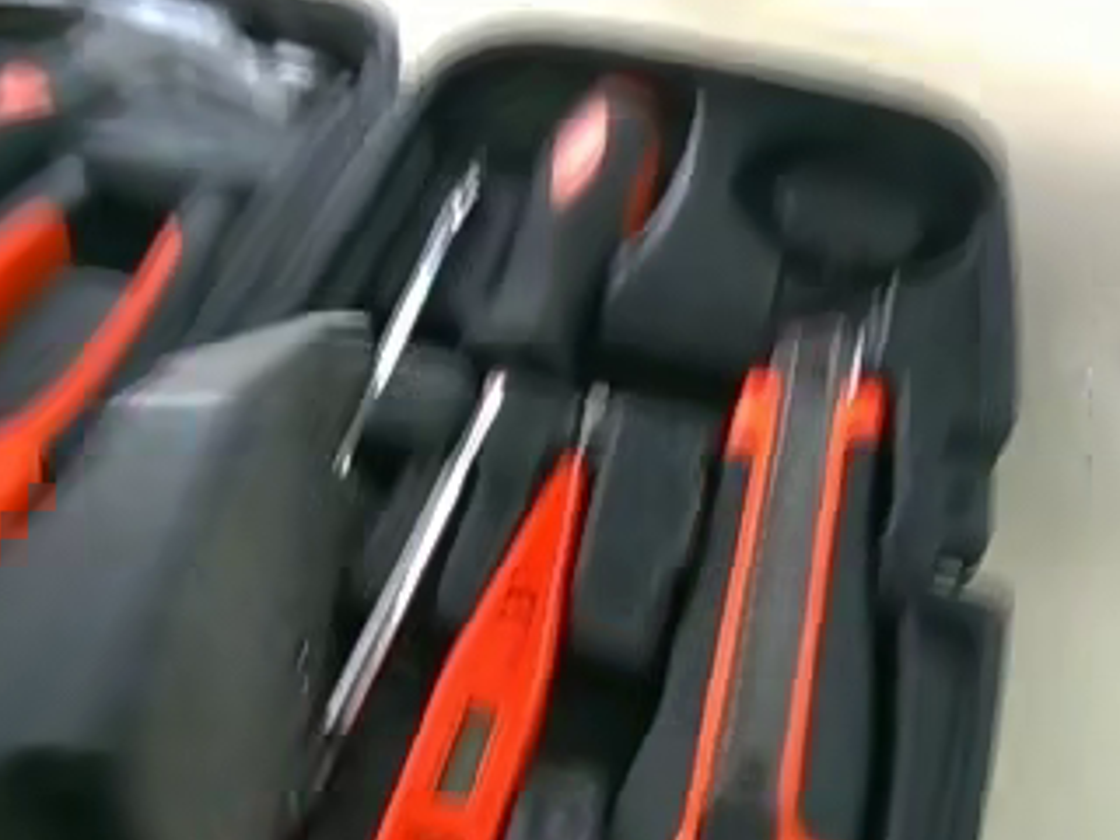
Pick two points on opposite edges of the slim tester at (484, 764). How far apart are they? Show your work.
Physical span: about 1.8 cm
Endpoints: (414, 740), (523, 778)
Span in pixels = sqrt((523 - 414)^2 + (778 - 740)^2) = 115 px
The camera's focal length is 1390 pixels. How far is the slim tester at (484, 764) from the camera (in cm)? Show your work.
Depth = focal length * physical span / span in pixels = 1390 * 1.8 / 115 = 21.8 cm
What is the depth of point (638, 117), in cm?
32.5
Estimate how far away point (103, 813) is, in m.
0.07
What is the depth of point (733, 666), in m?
0.23
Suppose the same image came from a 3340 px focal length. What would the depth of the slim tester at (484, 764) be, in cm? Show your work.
Depth = focal length * physical span / span in pixels = 3340 * 1.8 / 115 = 52.3 cm
